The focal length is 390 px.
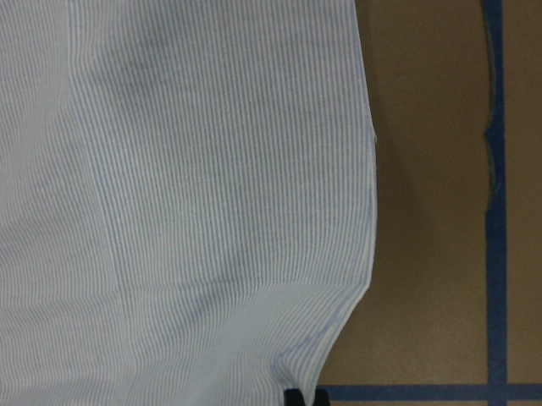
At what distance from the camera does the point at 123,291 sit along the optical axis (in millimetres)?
227

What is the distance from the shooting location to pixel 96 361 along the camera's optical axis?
239 mm

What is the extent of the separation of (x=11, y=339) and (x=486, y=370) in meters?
0.281

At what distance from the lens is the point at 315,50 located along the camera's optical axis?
0.194 m

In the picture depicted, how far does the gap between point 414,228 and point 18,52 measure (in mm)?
235

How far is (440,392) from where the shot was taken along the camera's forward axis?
0.216m

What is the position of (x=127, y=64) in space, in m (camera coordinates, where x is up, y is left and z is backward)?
(0.071, 0.075, -0.202)

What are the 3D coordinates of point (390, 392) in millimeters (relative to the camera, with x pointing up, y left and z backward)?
(-108, -67, -221)

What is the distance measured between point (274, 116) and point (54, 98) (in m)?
0.121

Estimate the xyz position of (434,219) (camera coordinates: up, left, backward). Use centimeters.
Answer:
(-0.9, -8.3, -20.2)

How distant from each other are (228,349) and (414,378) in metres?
0.105

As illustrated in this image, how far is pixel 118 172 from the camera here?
0.214 m

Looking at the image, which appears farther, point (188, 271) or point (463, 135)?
point (188, 271)

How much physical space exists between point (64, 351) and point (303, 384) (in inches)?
6.53

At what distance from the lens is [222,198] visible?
210 mm

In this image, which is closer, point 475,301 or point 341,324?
point 341,324

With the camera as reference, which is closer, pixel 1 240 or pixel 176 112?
pixel 176 112

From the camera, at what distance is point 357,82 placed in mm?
194

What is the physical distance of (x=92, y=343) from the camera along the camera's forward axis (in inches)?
9.33

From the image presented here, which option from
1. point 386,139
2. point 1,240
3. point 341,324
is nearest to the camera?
point 341,324

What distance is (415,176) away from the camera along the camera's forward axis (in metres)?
0.200

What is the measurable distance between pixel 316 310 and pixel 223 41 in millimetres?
142

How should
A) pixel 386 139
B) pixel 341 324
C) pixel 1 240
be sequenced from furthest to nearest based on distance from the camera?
pixel 1 240 > pixel 386 139 > pixel 341 324
